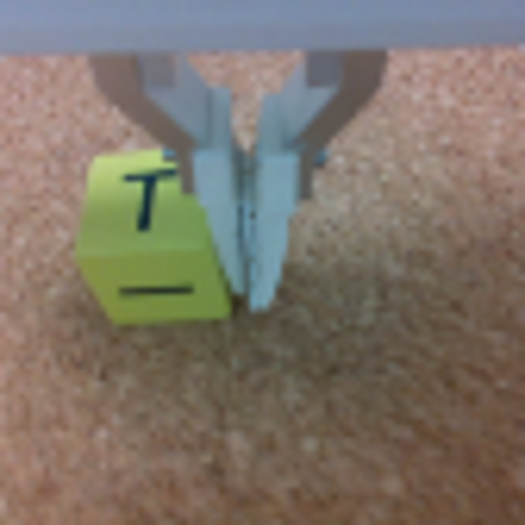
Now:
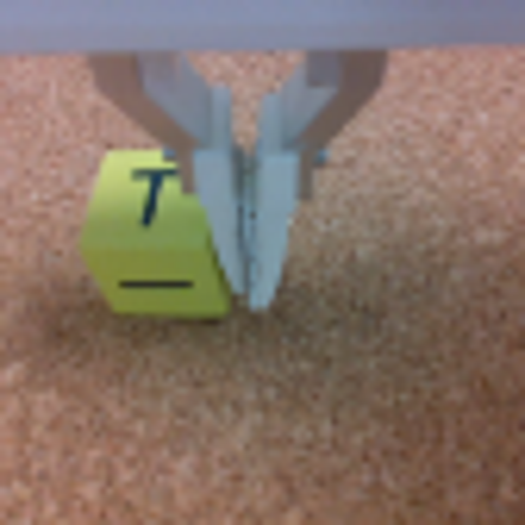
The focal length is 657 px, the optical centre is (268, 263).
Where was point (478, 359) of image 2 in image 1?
[32, 377]
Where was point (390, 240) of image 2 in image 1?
[4, 253]
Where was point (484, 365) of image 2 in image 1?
[35, 384]
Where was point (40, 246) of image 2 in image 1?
out of view
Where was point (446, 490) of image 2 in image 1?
out of view
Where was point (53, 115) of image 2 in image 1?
out of view
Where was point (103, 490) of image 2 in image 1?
out of view
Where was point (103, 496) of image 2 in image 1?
out of view
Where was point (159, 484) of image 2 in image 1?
out of view
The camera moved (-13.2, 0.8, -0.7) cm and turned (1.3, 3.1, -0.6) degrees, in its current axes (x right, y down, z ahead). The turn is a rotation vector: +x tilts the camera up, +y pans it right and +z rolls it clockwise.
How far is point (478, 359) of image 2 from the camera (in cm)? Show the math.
Same point in image 1: (32, 377)
Lens distortion: small
Without the rotation = (32, 377) rotated by (-1.3, -3.1, 0.6) degrees = (-11, 392)
Disparity in x = -11 − 478 = -489 px
Pixels from centre = -11 − 268 = -279 px
Depth = (focal length × move right − pixels from centre × move ahead) ÷ disparity = (657 × (-13.2) − (-279) × (-0.7)) ÷ (-489) = (-8672.4 − 195.3) ÷ (-489) = -8867.7 ÷ (-489) = 18.1 cm
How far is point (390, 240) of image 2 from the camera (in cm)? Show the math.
Same point in image 1: (4, 253)
Lens distortion: small
Without the rotation = (4, 253) rotated by (-1.3, -3.1, 0.6) degrees = (-38, 265)
Disparity in x = -38 − 390 = -428 px
Pixels from centre = -38 − 268 = -306 px
Depth = (focal length × move right − pixels from centre × move ahead) ÷ disparity = (657 × (-13.2) − (-306) × (-0.7)) ÷ (-428) = (-8672.4 − 214.2) ÷ (-428) = -8886.6 ÷ (-428) = 20.8 cm
